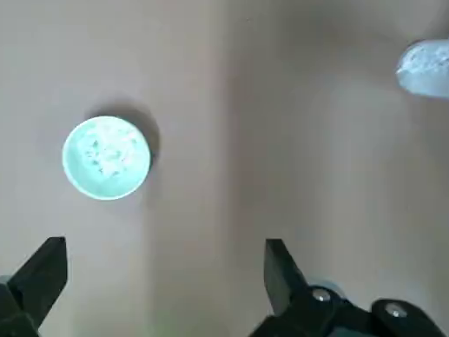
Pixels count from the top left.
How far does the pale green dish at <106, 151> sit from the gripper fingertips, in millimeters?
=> roughly 434 millimetres
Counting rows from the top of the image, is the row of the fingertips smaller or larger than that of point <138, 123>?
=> larger
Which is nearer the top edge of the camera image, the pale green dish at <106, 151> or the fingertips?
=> the pale green dish at <106, 151>
